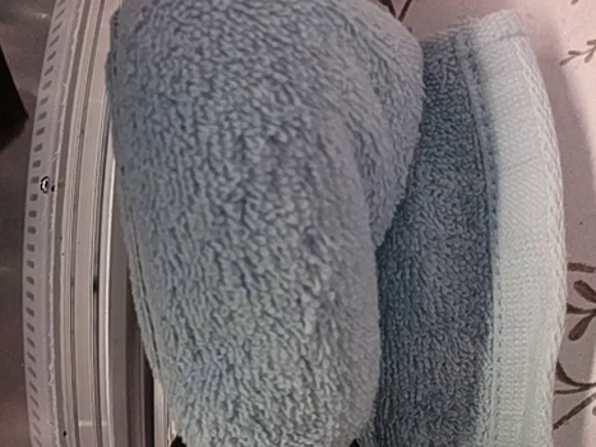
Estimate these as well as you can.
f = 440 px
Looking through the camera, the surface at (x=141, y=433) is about 19.2 cm away.
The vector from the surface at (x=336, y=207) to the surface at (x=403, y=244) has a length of 3.4 cm.
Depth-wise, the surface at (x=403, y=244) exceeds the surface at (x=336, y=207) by 2.9 cm.
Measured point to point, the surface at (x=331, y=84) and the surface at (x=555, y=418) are 8.5 cm apart.
